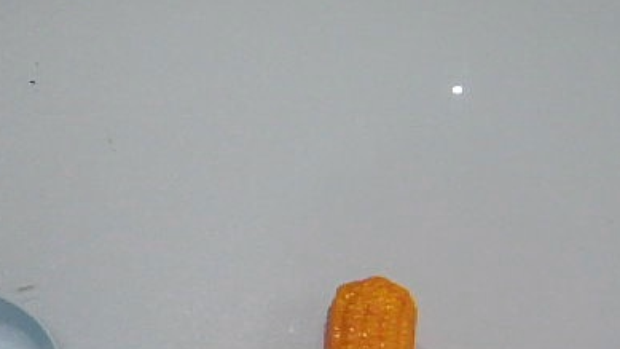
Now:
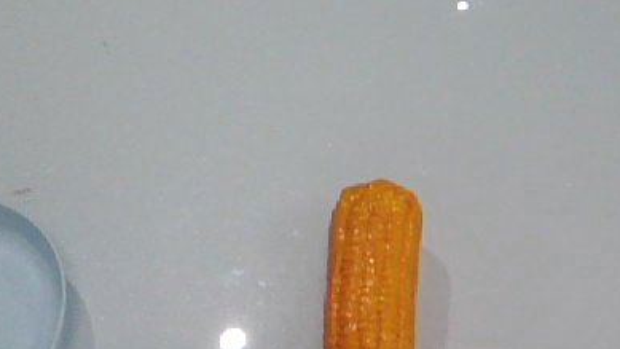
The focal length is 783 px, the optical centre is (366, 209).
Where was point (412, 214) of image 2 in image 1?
[406, 311]
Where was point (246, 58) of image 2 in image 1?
[246, 150]
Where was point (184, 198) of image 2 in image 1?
[183, 292]
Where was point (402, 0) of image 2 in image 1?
[397, 91]
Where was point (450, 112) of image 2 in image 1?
[445, 201]
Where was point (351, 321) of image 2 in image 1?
out of view
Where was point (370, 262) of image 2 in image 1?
out of view
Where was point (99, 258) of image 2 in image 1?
out of view
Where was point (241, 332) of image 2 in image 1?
out of view
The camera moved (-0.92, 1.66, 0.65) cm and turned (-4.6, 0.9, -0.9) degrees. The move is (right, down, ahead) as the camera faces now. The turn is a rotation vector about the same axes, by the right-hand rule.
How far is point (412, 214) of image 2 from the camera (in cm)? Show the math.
Match in image 1: (406, 311)
Lens distortion: small
Without the rotation = (406, 311) rotated by (4.6, -0.9, 0.9) degrees = (392, 248)
Parallax in y = 248 − 214 = 34 px
Pixels from centre = 248 − 209 = 39 px
Depth = (focal length × move down − pixels from centre × move ahead) ÷ parallax = (783 × 1.66 − 39 × 0.65) ÷ 34 = (1299.78 − 25.35) ÷ 34 = 1274.43 ÷ 34 = 37.5 cm
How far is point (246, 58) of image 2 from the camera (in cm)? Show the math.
Match in image 1: (246, 150)
Lens distortion: small
Without the rotation = (246, 150) rotated by (4.6, -0.9, 0.9) degrees = (234, 84)
Parallax in y = 84 − 58 = 26 px
Pixels from centre = 84 − 209 = -125 px
Depth = (focal length × move down − pixels from centre × move ahead) ÷ parallax = (783 × 1.66 − (-125) × 0.65) ÷ 26 = (1299.78 − (-81.25)) ÷ 26 = 1381.03 ÷ 26 = 53.1 cm
